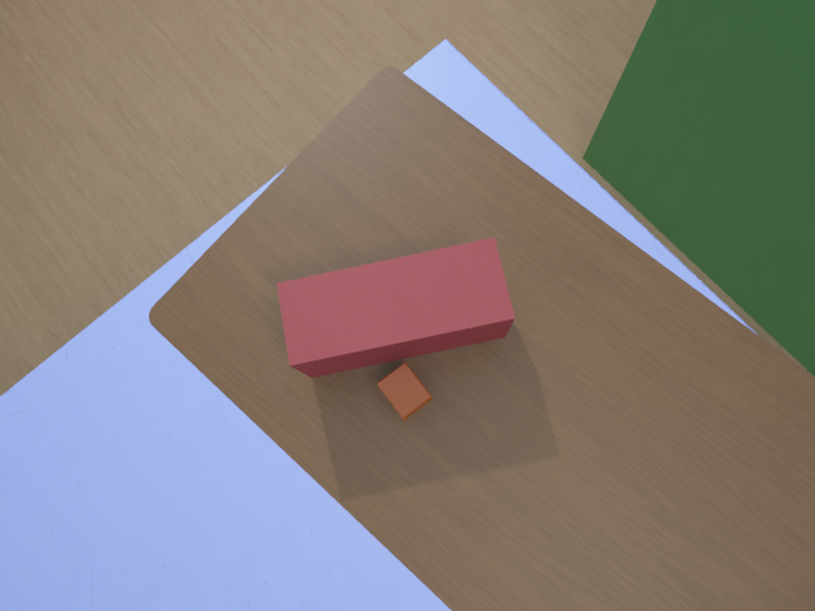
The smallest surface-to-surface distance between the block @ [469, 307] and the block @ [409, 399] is 0.5 cm.
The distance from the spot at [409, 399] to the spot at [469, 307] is 6.5 cm.
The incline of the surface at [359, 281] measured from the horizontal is 0°.
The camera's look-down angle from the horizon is 76°.
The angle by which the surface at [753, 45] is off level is 90°.
